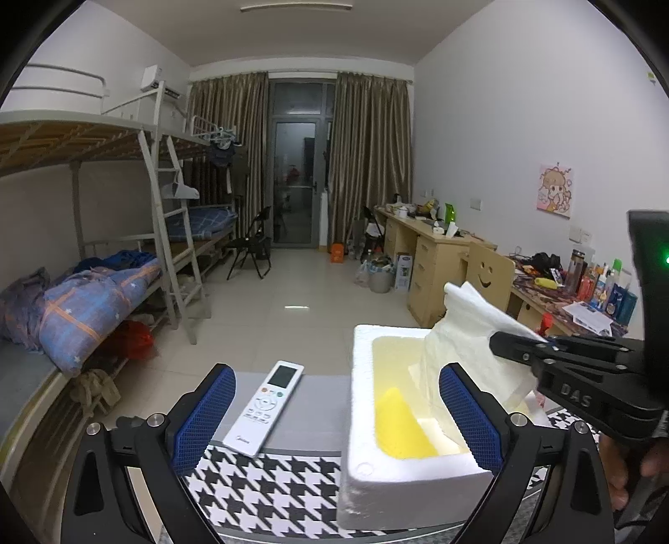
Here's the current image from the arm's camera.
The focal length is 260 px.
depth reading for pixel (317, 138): 3.23 m
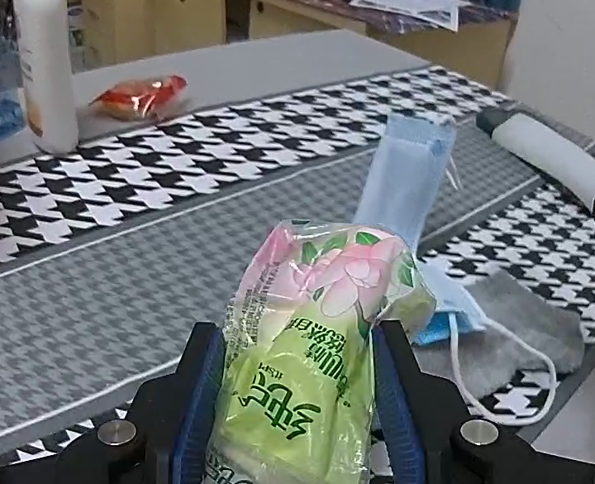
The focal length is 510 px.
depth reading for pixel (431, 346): 0.22 m
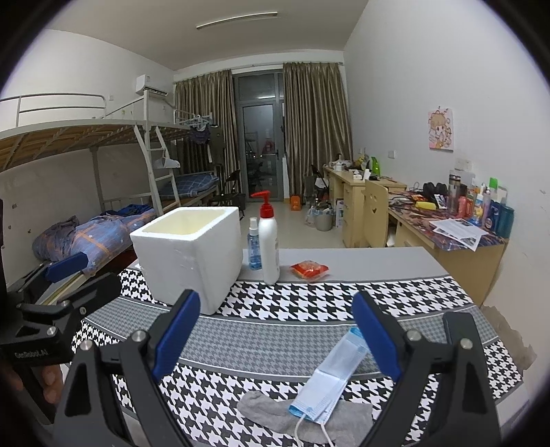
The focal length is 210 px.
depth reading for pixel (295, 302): 0.40 m
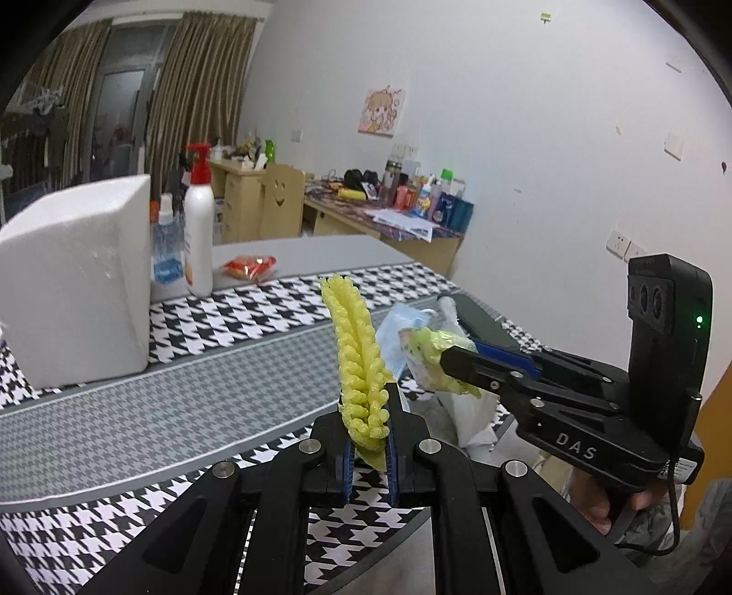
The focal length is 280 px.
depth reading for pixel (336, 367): 0.29 m
